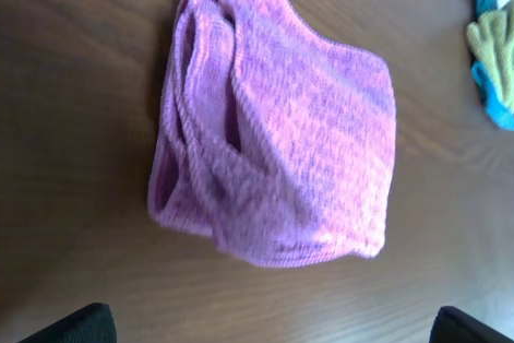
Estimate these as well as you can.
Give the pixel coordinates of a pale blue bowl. No pale blue bowl visible
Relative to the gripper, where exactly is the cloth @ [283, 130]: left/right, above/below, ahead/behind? 0.2 inches to the right, then 1.4 inches up, then 2.6 inches forward
